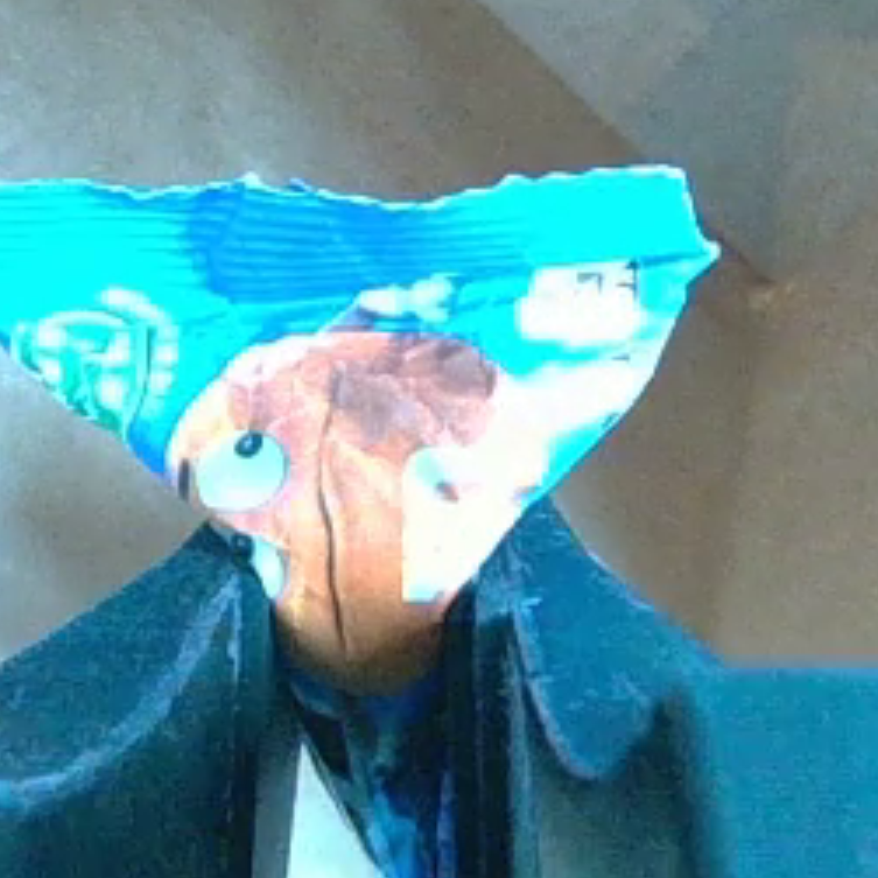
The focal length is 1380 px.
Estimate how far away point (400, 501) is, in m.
0.10
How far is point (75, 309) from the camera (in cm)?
10.6
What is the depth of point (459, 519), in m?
0.10
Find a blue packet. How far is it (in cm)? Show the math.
Location: (355, 376)
Endpoints: (232, 538), (690, 205)
Apparent size = √((690 - 232)² + (538 - 205)²) = 566 px
True size ≈ 4.3 cm
Depth = focal length × true size / apparent size = 1380 × 4.3 / 566 = 10.5 cm
